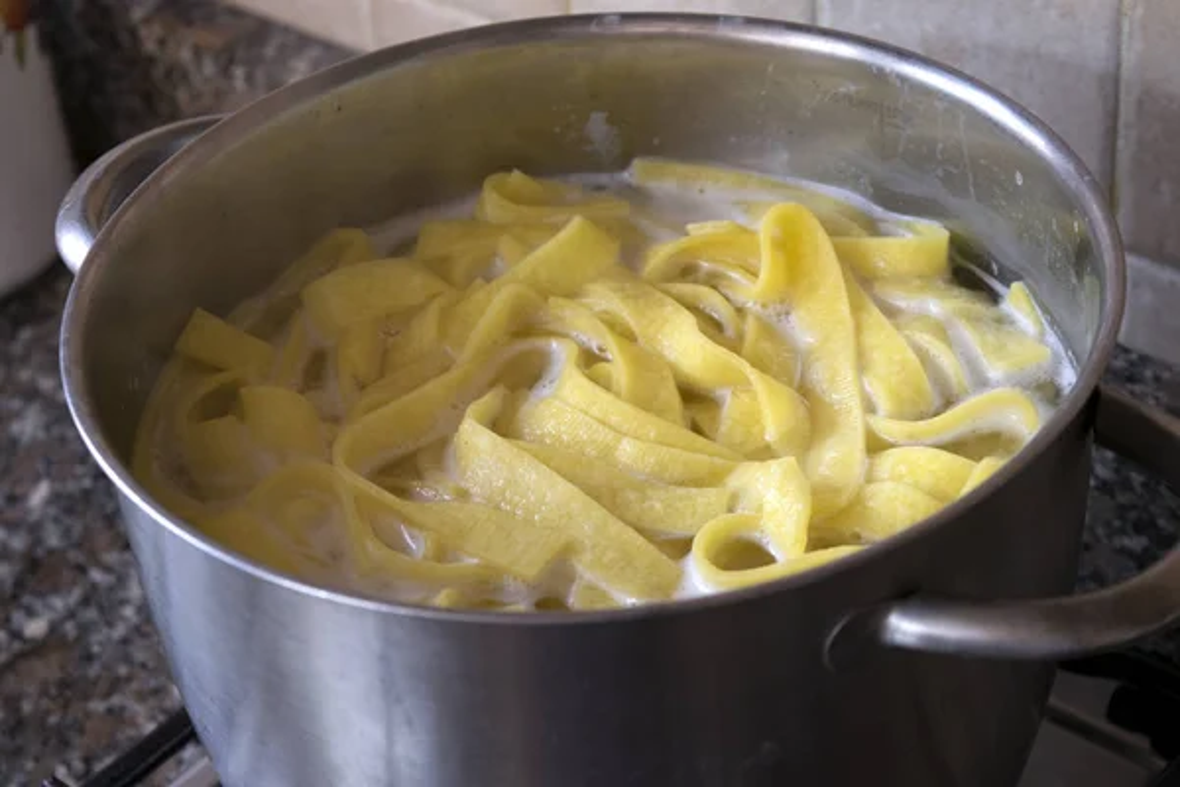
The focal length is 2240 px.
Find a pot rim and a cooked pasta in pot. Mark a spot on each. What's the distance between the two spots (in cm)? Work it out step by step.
Pot rim: pixel (589, 30), depth ≈ 57.6 cm
Cooked pasta in pot: pixel (598, 396), depth ≈ 53.7 cm
Difference in the image plane ≈ 9.4 cm
Depth difference = 57.6 - 53.7 = 3.9 cm
Distance = √(difference in the image plane² + depth difference²) = √(9.4² + 3.9²) = 10.2 cm
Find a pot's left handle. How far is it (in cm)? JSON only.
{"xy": [117, 183], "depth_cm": 54.1}
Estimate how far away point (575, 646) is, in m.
0.40
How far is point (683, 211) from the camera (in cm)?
61.7
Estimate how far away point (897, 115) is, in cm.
56.5
